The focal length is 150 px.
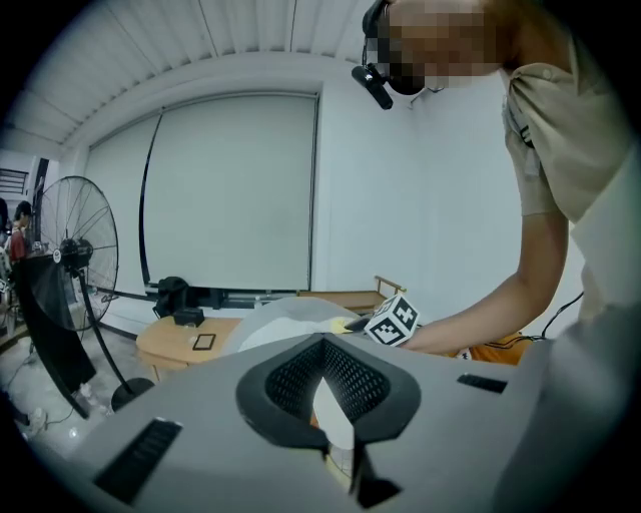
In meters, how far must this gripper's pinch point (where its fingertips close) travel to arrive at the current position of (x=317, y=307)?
0.556

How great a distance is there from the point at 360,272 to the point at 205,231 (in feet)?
4.451

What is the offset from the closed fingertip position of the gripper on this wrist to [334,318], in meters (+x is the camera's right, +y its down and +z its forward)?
(0.046, 0.200, 0.477)

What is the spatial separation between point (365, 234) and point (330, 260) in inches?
13.83

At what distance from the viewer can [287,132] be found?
43.74 inches

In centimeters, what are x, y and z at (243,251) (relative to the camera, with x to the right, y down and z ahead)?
(-64.5, -3.4, 119.0)

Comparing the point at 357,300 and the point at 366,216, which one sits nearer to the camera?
the point at 357,300

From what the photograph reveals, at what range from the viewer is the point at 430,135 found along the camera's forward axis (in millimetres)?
1028

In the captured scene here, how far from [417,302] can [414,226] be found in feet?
2.463

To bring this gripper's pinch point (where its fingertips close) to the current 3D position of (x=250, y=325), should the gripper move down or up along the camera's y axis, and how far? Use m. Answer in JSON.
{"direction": "down", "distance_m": 0.220}

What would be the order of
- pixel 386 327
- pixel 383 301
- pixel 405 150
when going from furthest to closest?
pixel 405 150 → pixel 383 301 → pixel 386 327

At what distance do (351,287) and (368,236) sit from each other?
437 mm

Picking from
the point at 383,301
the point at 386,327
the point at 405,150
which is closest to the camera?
the point at 386,327

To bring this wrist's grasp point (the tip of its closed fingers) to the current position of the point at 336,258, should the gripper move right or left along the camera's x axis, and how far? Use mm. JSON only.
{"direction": "right", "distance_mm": 112}

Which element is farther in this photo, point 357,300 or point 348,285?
point 348,285

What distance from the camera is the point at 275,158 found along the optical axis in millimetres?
1131

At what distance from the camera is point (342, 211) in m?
1.135

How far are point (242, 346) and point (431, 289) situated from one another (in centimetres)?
148.8

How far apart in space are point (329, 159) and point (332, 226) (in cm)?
53.6

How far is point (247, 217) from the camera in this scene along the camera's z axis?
1.160 meters

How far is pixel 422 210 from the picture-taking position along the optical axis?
49.31 inches

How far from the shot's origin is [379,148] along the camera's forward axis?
43.78 inches

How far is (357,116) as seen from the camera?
3.409ft

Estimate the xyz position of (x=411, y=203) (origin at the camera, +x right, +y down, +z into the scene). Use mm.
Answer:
(827, -478, 1224)

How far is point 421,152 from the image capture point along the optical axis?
1.179 meters

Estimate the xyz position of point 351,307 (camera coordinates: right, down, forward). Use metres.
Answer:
(0.190, 0.321, 0.910)

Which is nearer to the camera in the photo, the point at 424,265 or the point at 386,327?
the point at 386,327
